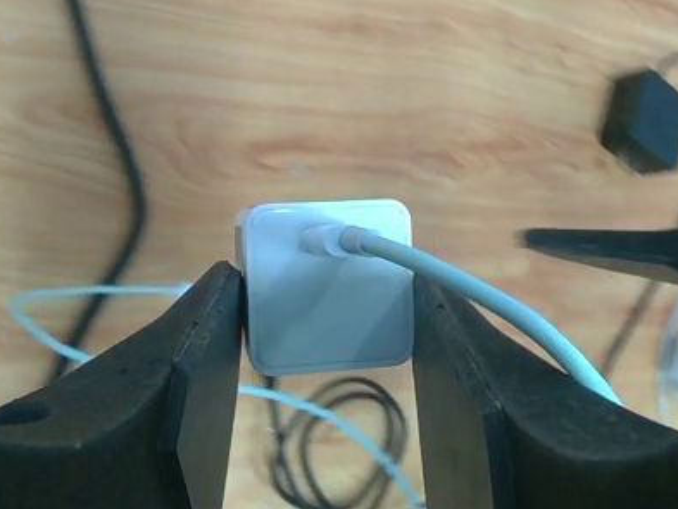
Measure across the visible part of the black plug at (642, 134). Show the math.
Actual size ≈ 7.4 cm
Endpoints: (634, 170), (658, 72)
Size in pixels = √((658 − 634)² + (170 − 72)²) = 101 px
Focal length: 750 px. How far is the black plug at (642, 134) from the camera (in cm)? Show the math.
Depth = focal length × actual size / size in pixels = 750 × 7.4 / 101 = 55.0 cm
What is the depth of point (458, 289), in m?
0.123
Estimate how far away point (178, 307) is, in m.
0.119
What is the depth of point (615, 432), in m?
0.072
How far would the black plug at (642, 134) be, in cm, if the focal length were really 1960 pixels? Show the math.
Depth = focal length × actual size / size in pixels = 1960 × 7.4 / 101 = 143.6 cm
